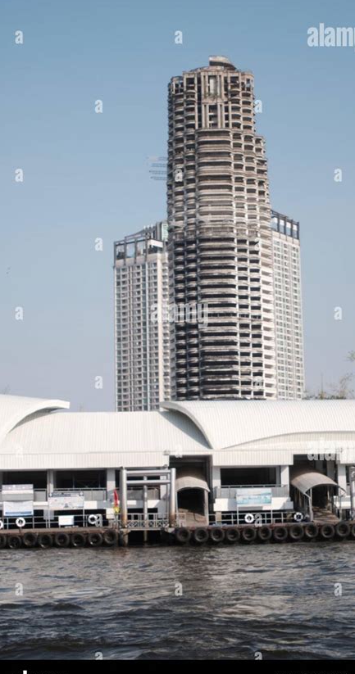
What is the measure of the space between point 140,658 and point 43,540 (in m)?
31.3

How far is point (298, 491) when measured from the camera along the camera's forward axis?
70.8 metres

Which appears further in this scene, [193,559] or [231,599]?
[193,559]

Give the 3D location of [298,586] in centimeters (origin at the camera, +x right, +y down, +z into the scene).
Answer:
(544, 1129, 4169)

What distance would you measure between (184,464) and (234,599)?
35.7 meters

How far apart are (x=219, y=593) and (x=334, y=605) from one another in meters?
5.26

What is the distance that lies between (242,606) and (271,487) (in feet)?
102

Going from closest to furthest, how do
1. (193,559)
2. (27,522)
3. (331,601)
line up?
(331,601) < (193,559) < (27,522)

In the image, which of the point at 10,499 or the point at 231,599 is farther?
the point at 10,499

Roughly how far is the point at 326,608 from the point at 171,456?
3350 cm

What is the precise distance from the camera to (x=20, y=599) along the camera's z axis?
40212mm

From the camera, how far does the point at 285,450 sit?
68.7 metres

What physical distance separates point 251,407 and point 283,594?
115 ft

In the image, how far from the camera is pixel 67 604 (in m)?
38.4

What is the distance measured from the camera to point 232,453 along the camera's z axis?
68475 mm

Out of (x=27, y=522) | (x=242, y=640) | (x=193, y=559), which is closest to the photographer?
(x=242, y=640)

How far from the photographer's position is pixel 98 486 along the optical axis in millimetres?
73991

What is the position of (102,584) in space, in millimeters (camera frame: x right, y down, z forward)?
(-3553, 11669, 43548)

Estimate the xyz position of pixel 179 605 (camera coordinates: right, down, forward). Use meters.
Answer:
(0.07, 10.98, 37.73)

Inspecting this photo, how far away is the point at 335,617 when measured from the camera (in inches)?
1395

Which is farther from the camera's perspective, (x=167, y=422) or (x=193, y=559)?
(x=167, y=422)

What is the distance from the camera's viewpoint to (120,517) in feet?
203

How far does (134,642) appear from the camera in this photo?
104 ft
